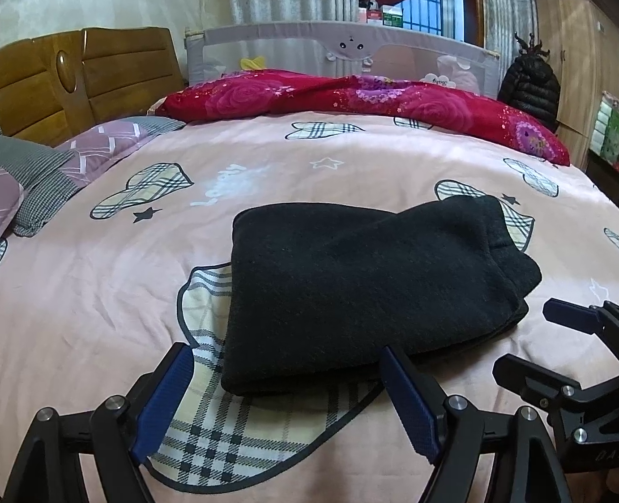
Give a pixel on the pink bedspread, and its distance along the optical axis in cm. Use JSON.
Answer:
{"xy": [67, 305], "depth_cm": 19.6}

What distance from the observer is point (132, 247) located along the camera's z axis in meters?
0.28

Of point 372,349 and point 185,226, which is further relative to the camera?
point 185,226

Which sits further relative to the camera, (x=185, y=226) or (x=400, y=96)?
(x=400, y=96)

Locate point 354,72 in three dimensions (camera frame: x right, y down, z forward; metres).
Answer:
(0.281, -1.047, 1.356)

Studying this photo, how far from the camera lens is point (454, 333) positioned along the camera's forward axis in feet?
0.46

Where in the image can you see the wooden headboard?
[67,78]

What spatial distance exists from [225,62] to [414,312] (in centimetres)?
176.7

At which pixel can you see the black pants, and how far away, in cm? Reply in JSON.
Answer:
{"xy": [359, 292], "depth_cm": 14.8}

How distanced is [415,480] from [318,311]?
115 millimetres

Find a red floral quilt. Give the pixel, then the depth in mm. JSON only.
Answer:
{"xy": [381, 100], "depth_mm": 763}

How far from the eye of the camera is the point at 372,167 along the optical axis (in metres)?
0.46

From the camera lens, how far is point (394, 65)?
4.381 ft

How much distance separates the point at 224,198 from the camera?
14.57 inches

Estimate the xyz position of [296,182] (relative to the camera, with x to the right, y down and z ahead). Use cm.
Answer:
(-1.9, -10.3, 40.7)

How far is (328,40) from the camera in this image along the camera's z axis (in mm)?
1237

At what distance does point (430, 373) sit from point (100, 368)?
245mm

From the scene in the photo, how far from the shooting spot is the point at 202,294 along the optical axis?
8.79 inches

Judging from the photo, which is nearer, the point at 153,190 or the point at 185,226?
the point at 185,226

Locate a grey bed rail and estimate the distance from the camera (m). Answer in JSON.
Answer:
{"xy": [336, 47], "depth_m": 1.261}

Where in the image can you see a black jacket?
(529, 87)

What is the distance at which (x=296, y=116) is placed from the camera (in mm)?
770

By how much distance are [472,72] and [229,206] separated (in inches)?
70.09
